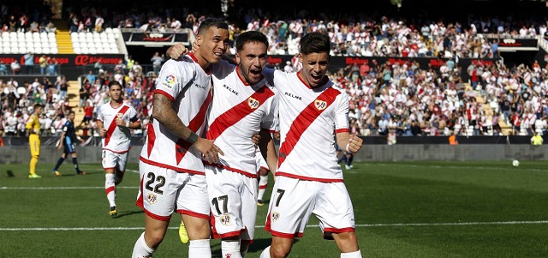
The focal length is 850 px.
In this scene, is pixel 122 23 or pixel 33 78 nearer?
pixel 33 78

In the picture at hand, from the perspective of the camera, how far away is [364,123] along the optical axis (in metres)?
42.2

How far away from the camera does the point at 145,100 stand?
133 feet

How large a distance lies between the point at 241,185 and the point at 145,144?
40.9 inches

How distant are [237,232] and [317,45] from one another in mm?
1903

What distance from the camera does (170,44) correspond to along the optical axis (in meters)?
48.4

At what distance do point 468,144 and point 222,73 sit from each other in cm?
3437

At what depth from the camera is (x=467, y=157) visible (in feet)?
133

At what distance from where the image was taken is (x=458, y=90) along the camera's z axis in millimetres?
48219

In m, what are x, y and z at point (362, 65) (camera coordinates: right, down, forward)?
(5.01, -3.58, 47.94)

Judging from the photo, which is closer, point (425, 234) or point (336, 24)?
point (425, 234)

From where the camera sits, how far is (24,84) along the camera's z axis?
4100cm

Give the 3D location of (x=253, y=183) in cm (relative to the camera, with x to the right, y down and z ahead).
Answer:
(-20, 53, 822)

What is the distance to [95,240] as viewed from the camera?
12508 mm

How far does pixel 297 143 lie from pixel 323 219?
754 millimetres

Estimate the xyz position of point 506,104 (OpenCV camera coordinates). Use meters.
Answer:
(12.93, -1.38, 47.16)

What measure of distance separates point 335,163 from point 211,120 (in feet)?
4.16

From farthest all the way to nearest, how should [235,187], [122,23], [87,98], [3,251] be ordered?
[122,23]
[87,98]
[3,251]
[235,187]

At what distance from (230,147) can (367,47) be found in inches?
1697

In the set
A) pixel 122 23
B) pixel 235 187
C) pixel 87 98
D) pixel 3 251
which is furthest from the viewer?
pixel 122 23

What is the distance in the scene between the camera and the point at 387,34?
53.7m

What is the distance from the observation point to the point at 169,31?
48906 millimetres

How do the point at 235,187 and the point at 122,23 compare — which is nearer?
the point at 235,187
